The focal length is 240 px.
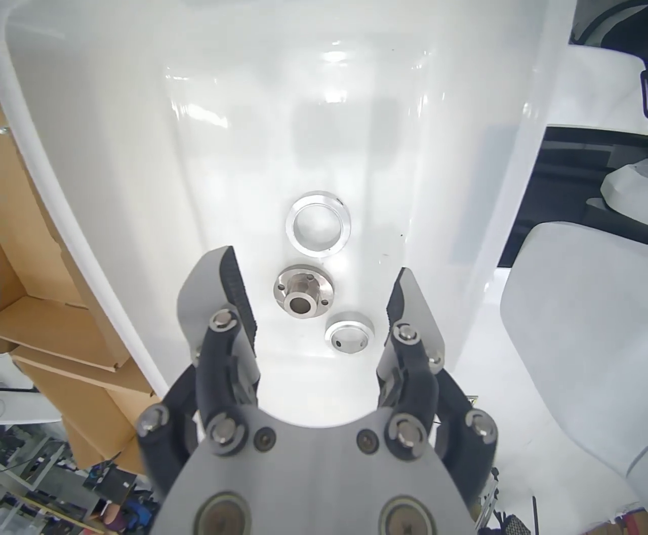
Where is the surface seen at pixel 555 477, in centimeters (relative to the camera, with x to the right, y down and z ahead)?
(199.2, 171.5, 173.4)

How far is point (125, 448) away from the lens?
1.467ft

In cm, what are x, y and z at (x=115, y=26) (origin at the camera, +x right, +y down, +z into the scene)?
(-13.2, -16.1, 13.9)

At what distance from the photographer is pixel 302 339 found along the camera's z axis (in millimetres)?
265

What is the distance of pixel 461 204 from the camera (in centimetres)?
17.2

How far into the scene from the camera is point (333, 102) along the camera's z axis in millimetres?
152

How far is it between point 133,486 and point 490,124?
5.189 m

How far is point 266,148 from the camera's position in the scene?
0.560ft

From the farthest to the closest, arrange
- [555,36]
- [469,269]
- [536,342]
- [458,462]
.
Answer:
1. [536,342]
2. [469,269]
3. [555,36]
4. [458,462]

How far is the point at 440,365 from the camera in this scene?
8.1 centimetres

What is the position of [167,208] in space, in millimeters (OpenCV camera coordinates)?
(-127, -53, 205)

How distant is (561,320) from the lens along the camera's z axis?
19.2 centimetres

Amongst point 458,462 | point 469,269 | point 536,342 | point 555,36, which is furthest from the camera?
point 536,342

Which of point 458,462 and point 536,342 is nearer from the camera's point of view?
point 458,462

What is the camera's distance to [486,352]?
1.151 m

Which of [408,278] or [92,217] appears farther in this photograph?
[92,217]

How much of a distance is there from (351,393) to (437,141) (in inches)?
11.28

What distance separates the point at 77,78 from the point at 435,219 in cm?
27.3

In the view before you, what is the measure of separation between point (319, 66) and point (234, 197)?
107mm

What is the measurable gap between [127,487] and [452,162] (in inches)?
182.78

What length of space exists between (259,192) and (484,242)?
0.592 ft

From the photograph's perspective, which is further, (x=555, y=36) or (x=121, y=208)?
(x=121, y=208)

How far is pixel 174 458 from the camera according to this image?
2.37 inches
